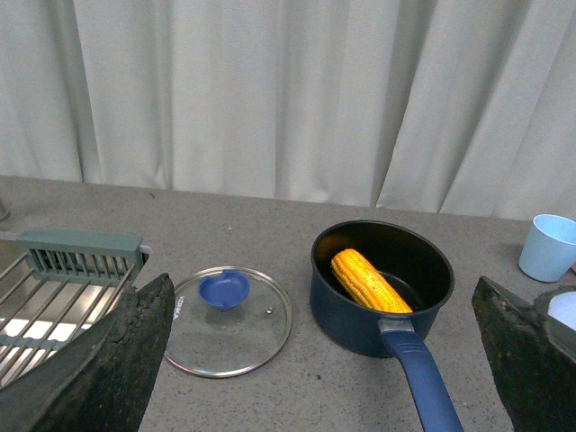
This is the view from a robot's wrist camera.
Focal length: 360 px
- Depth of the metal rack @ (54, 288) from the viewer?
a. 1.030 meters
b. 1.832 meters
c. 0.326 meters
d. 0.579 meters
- d
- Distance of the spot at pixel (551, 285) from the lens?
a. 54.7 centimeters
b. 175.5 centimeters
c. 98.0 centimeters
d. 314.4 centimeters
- a
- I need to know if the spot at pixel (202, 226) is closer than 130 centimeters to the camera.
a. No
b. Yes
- b
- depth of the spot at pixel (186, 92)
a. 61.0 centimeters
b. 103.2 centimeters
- a
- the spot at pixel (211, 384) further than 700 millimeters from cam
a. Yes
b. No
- b
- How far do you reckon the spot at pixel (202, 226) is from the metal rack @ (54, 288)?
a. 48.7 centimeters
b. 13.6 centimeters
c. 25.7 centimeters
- c
